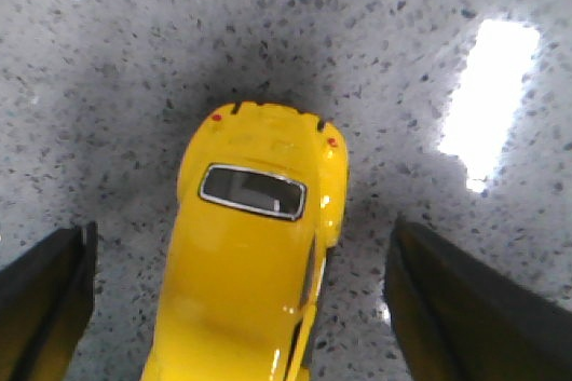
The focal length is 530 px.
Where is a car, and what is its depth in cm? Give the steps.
Pixel: (262, 177)
Edge pixels: (168, 254), (321, 282)
Size in the image = √((321 - 168)² + (282 - 254)²) = 156 px
Physical size ≈ 3.6 cm
Distance from the camera = focal length · physical size / size in the image = 530 · 3.6 / 156 = 12.2 cm
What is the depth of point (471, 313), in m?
0.081
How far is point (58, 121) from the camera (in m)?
0.174
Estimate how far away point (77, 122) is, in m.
0.173
